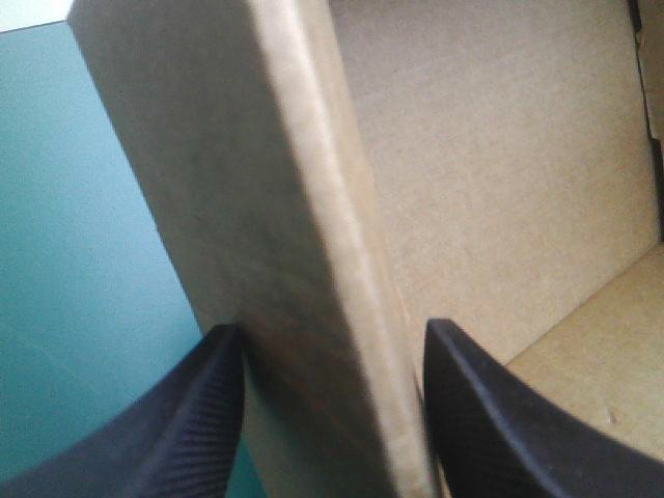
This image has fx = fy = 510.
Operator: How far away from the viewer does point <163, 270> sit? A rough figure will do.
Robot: Roughly 38 centimeters.
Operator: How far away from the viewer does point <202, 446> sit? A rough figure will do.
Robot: Roughly 9 centimeters.
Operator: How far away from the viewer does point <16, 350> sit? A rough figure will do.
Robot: Roughly 34 centimeters.
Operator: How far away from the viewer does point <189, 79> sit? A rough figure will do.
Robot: Roughly 9 centimeters.
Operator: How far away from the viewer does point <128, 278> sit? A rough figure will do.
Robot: Roughly 37 centimeters.
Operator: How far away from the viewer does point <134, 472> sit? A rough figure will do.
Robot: Roughly 6 centimeters.
